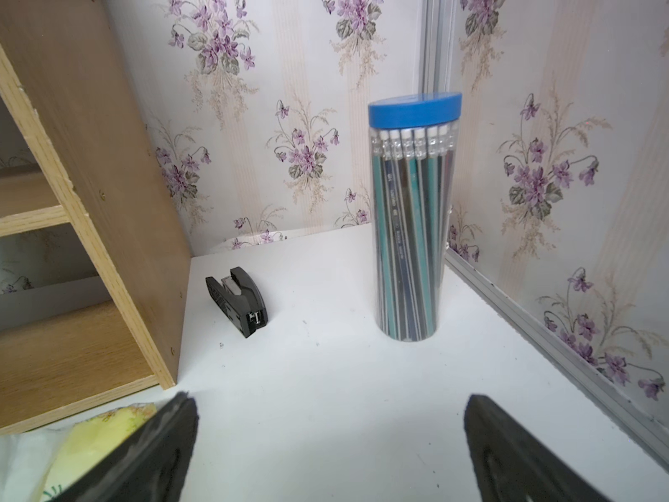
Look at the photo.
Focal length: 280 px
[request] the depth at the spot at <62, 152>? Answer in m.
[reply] 0.168 m.
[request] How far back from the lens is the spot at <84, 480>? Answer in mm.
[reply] 62 mm.
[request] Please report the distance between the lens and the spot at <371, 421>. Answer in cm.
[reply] 22.2 cm.
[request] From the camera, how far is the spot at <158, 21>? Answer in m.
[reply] 0.367 m.
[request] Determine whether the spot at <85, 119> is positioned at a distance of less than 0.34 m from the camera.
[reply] Yes.
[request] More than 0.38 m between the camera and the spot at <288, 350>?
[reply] No.
